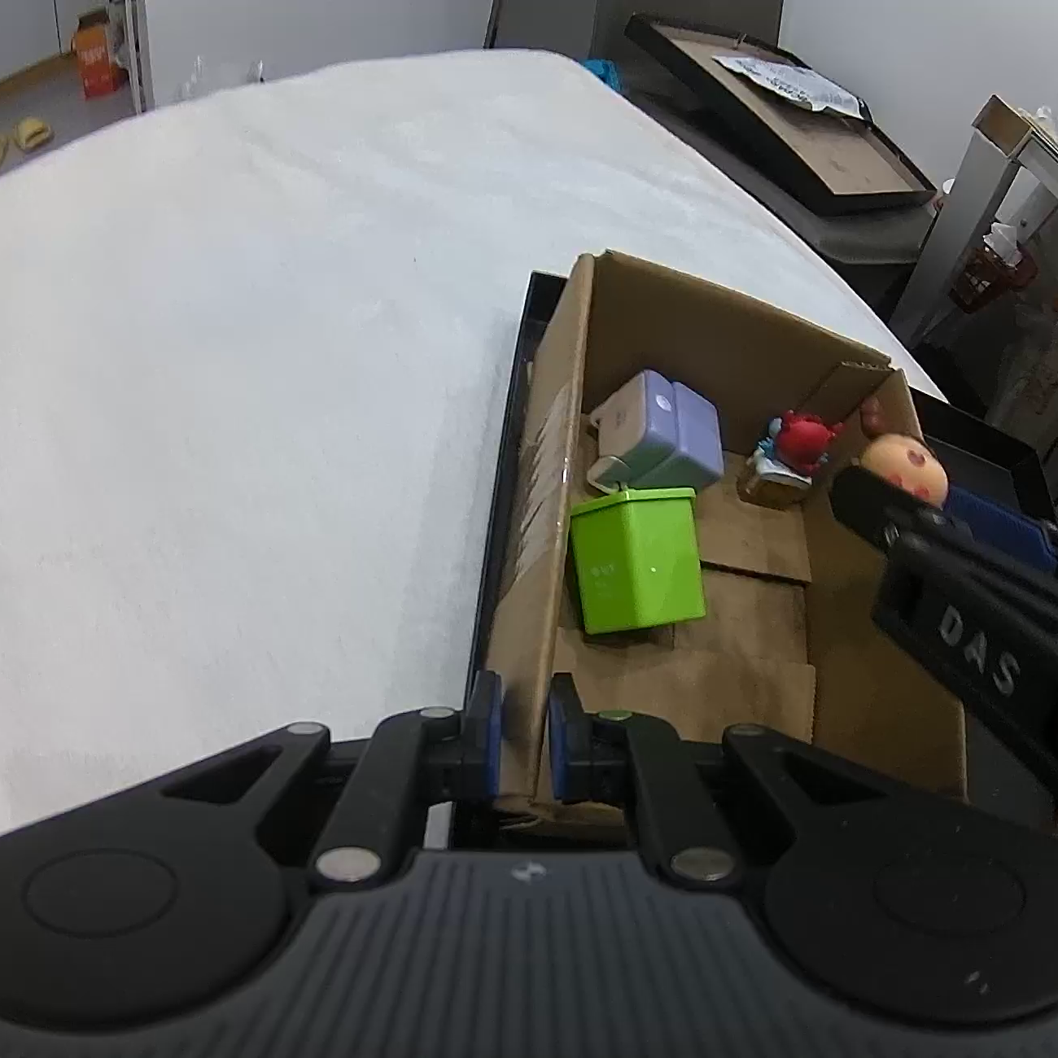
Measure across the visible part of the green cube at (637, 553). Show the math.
Real size ~ 4.6 cm
Opposite edges: (629, 490), (647, 626)
Apparent size = sqrt((647 - 629)**2 + (626 - 490)**2) = 137 px
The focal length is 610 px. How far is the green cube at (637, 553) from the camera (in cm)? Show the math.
Distance from the camera = focal length * real size / apparent size = 610 * 4.6 / 137 = 20.5 cm
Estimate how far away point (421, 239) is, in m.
0.328
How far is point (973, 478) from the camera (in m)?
0.340
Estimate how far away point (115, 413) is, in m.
0.240
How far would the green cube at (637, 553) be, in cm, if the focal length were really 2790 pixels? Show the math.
Distance from the camera = focal length * real size / apparent size = 2790 * 4.6 / 137 = 93.7 cm
